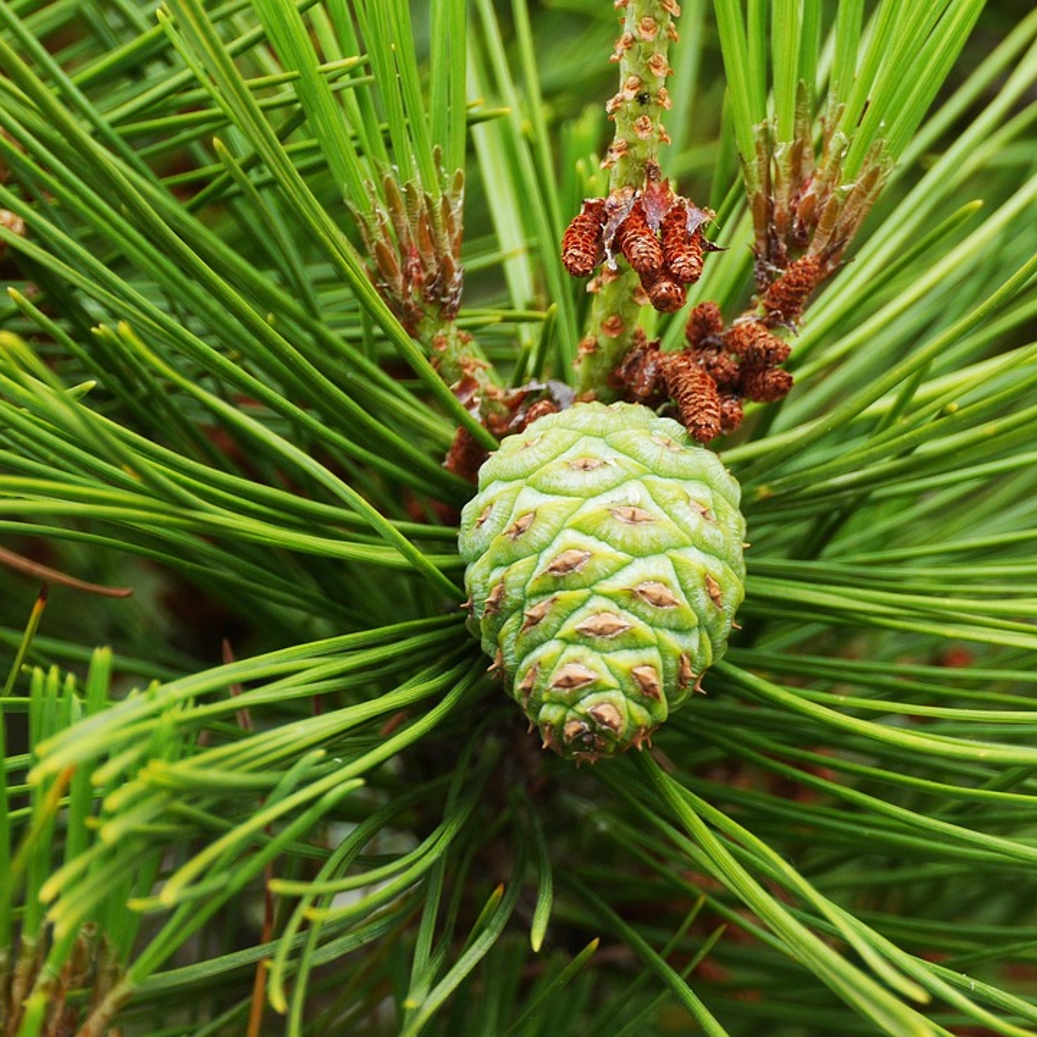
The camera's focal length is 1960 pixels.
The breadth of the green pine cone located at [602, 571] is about 4.1 cm.
